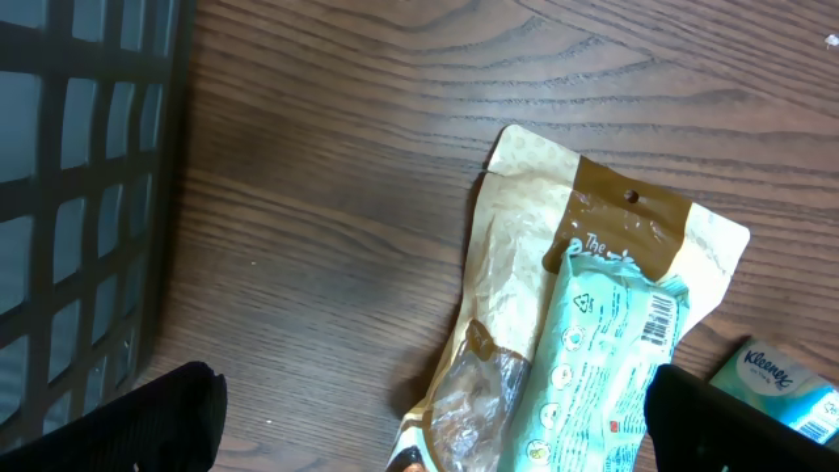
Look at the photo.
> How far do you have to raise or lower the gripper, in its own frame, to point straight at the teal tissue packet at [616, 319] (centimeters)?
down 5.4 cm
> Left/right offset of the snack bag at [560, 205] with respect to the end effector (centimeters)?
right 7.0 cm
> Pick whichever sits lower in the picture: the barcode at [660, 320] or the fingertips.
the fingertips
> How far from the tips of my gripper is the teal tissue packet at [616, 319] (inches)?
around 5.7 in
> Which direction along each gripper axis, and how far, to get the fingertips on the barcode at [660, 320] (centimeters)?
right 12.0 cm, down 5.9 cm and forward 10.2 cm
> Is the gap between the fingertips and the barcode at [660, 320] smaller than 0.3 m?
yes
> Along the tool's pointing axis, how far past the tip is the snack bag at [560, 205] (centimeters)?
around 12.9 cm
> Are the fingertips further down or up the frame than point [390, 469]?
up
